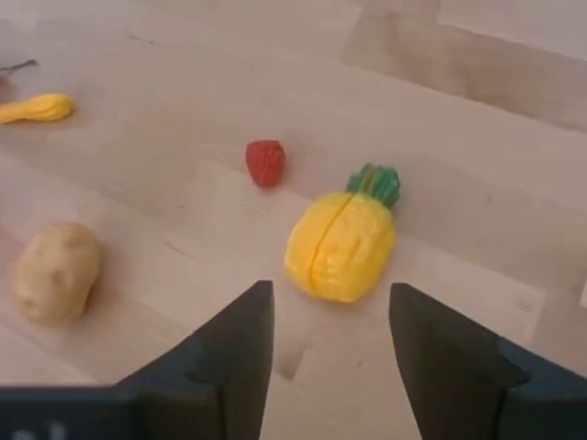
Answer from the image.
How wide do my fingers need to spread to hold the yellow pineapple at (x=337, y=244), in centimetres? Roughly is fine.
5 cm
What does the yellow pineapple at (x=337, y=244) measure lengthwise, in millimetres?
69 mm
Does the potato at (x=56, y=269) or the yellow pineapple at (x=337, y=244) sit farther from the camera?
The potato
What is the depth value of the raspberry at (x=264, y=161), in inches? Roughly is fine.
9 in
